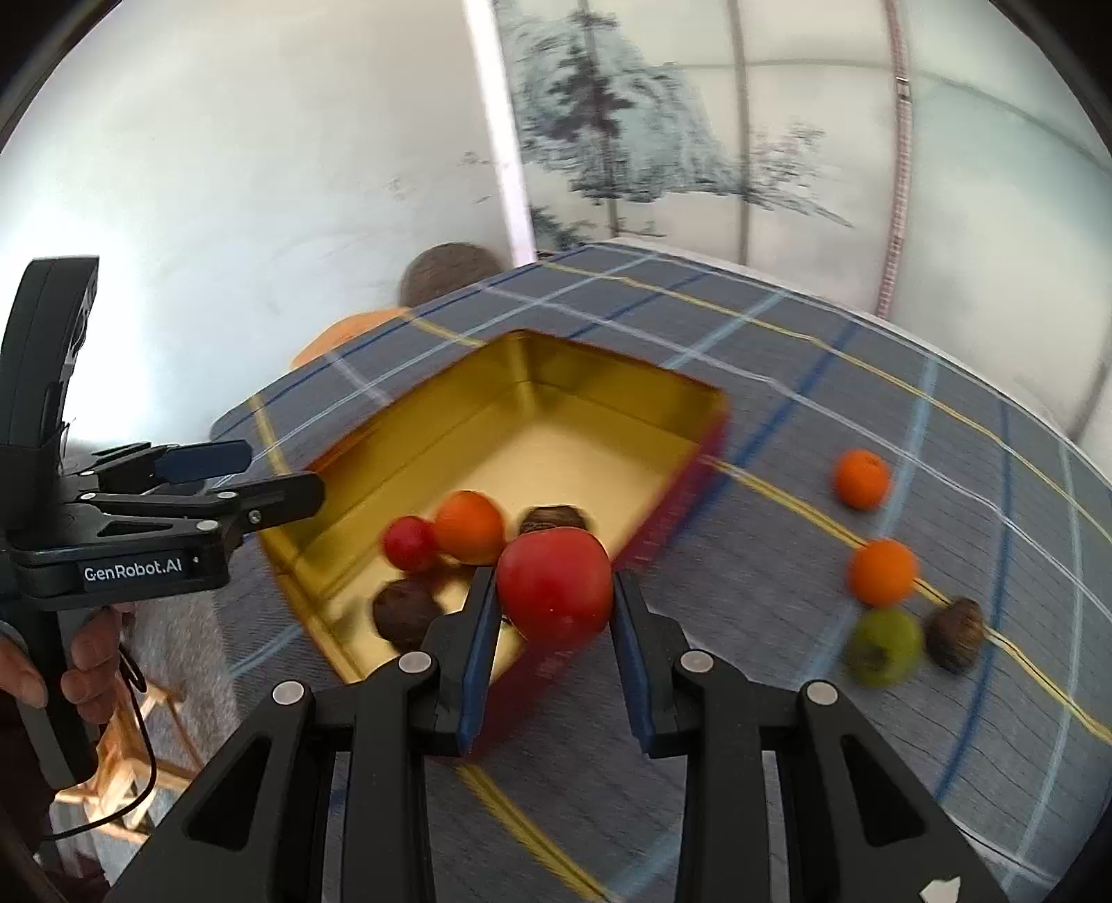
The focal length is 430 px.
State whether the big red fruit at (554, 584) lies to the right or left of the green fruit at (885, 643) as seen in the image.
Left
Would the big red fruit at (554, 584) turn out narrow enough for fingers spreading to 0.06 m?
Yes
